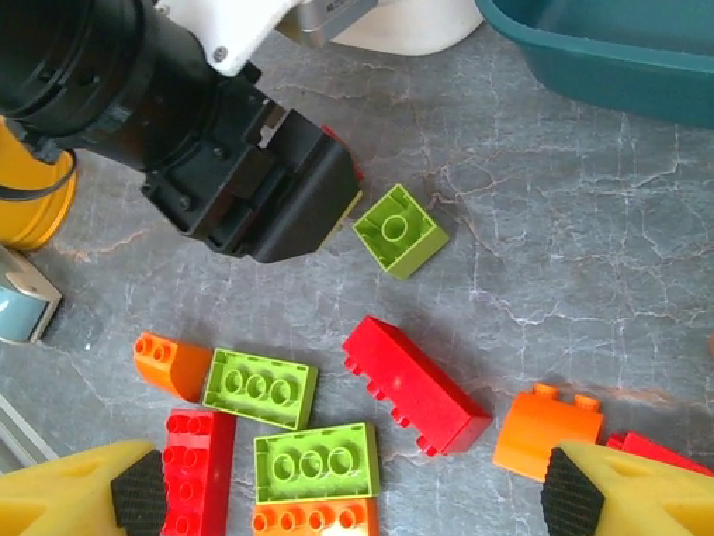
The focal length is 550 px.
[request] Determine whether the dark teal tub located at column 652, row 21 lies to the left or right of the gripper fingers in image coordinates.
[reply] right
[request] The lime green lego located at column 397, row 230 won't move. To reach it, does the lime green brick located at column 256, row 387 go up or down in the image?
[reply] up
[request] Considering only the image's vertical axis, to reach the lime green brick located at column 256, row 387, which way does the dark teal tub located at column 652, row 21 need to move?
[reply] down
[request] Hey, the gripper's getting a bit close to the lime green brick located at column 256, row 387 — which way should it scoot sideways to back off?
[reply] right
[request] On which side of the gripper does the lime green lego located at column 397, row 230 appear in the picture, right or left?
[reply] right
